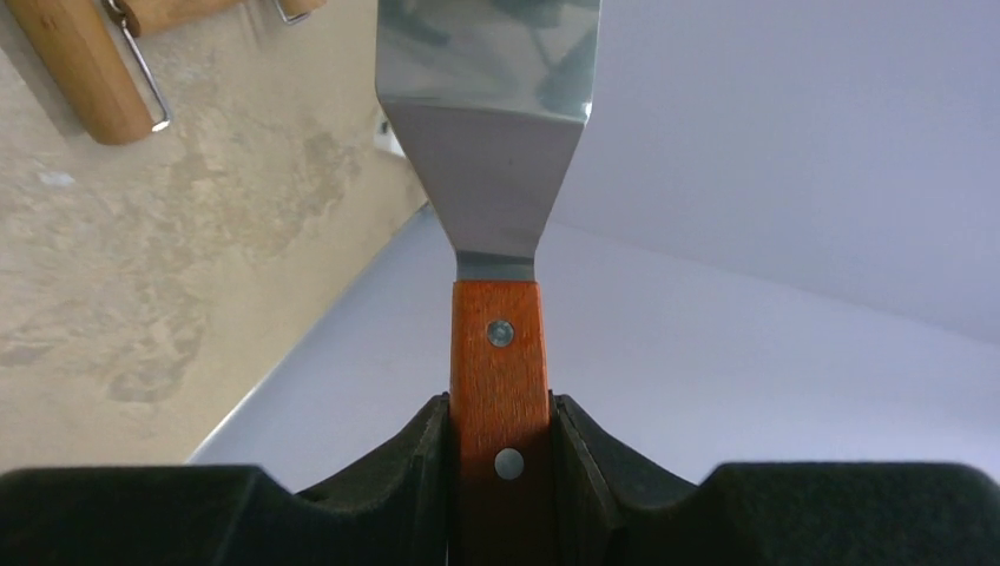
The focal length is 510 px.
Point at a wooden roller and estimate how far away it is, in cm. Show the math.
Position in the image: (60, 24)
Edges: (56, 81), (114, 44)
Size in the image = √((114 − 56)² + (81 − 44)²) = 69 px
Physical size ≈ 3.1 cm
Distance from the camera = focal length × physical size / size in the image = 510 × 3.1 / 69 = 22.9 cm
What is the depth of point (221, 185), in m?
0.361
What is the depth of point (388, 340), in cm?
58.5
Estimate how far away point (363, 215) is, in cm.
55.5
